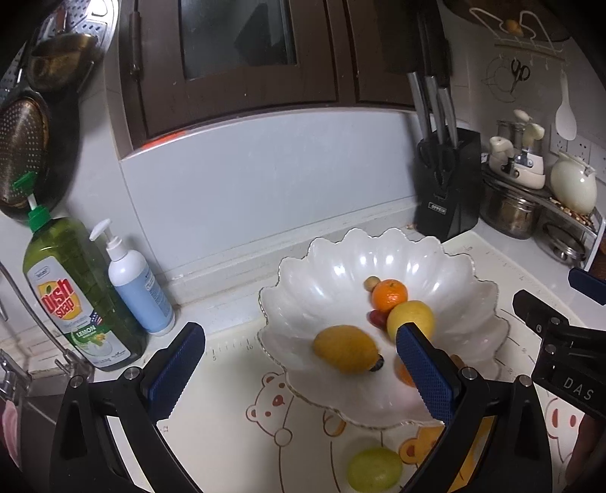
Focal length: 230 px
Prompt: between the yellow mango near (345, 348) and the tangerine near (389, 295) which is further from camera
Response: tangerine

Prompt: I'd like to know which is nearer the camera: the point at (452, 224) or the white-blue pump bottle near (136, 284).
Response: white-blue pump bottle near (136, 284)

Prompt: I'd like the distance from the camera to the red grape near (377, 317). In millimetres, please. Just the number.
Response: 267

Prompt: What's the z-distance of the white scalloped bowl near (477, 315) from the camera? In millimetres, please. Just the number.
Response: 219

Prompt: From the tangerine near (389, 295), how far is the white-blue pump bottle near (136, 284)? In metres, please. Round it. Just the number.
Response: 0.32

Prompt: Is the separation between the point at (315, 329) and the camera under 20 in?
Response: yes

